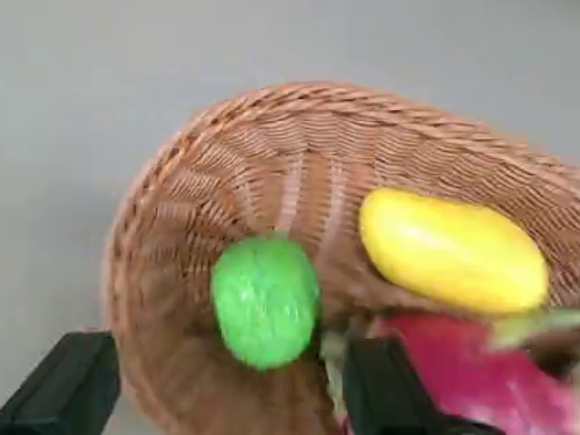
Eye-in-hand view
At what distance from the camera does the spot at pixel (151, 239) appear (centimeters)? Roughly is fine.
33 cm
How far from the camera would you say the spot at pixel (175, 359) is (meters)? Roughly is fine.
0.34 m
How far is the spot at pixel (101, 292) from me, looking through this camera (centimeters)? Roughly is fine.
37 cm
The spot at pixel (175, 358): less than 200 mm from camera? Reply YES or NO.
NO
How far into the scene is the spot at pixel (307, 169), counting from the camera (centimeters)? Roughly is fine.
36 cm
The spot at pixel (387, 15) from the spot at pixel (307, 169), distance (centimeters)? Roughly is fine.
13 cm
